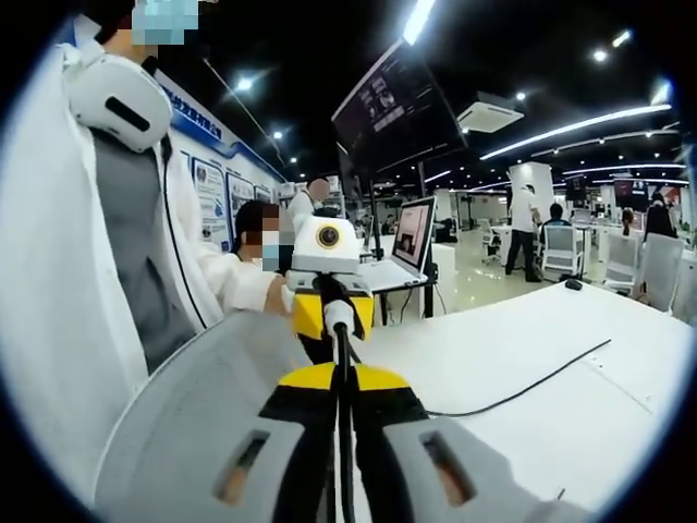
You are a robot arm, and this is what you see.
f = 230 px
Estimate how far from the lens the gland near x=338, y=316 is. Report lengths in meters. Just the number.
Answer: 0.150
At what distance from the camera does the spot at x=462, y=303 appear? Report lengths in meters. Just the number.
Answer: 2.523
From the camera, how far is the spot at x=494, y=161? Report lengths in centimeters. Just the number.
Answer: 454.3
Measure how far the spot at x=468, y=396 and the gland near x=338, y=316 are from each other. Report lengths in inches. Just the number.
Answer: 14.8
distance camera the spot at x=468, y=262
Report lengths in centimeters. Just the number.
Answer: 437.9
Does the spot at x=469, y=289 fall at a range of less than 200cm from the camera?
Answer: no
